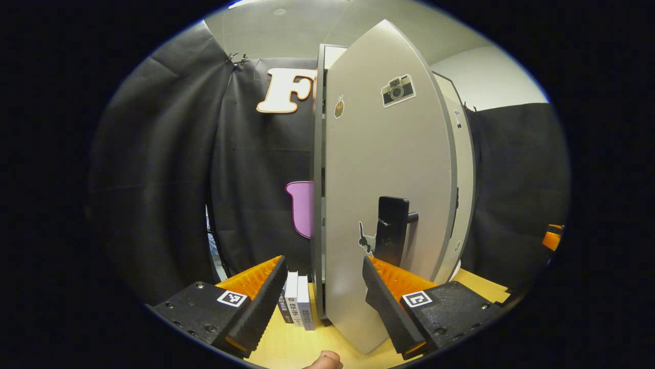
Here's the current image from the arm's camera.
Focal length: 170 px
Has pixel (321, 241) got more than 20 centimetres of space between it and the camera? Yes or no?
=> Yes
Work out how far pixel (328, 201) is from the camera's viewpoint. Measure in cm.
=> 31 centimetres
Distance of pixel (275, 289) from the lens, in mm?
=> 96 millimetres
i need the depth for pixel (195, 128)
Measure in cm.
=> 39 centimetres
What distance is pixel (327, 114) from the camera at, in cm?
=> 31 centimetres
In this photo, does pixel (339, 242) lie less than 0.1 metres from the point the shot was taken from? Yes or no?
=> No
